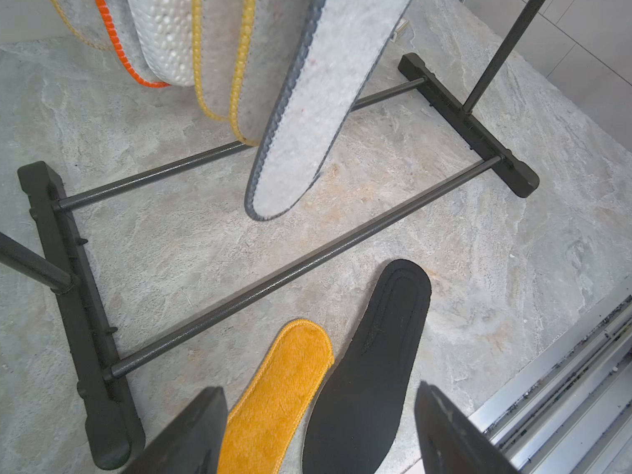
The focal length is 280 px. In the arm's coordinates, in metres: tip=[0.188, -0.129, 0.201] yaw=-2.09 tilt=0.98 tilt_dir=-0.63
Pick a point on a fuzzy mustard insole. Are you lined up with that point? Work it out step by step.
Fuzzy mustard insole: at (265, 416)
Where the gripper would land if it went straight down: (291, 398)
Gap right in the picture ≈ -0.022 m
Gap up in the picture ≈ -0.014 m
Picture right, in the arm's axes = (cos(yaw), sin(yaw)) = (cos(-2.09), sin(-2.09)) = (-0.496, -0.868)
Picture up, in the arm's axes = (-sin(yaw), cos(yaw)) = (0.868, -0.496)
Move = gap right × picture right + gap up × picture up = -0.022 × (-0.496, -0.868) + (-0.014) × (0.868, -0.496) = (-0.001, 0.026) m
Target = tip + move = (0.188, -0.129) + (-0.001, 0.026) = (0.187, -0.103) m
Distance to move = √((-0.001)² + 0.026²) = 0.026 m
Lined up (within 0.02 m)? 0.026 ≥ 0.02, so no
